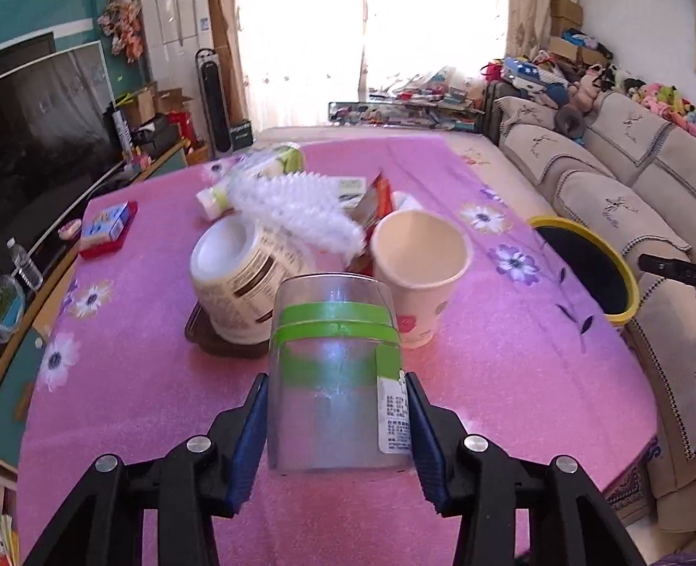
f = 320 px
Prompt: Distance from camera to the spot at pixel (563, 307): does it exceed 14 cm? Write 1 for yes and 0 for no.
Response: 1

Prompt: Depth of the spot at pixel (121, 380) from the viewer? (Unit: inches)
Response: 8.3 in.

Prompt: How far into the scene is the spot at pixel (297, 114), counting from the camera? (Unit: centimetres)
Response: 257.1 cm.

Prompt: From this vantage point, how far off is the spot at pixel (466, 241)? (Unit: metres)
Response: 0.202 m.

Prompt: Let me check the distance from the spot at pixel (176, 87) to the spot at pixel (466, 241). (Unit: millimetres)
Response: 2534 mm.

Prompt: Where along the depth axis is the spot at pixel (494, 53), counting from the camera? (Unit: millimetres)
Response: 2107 mm.

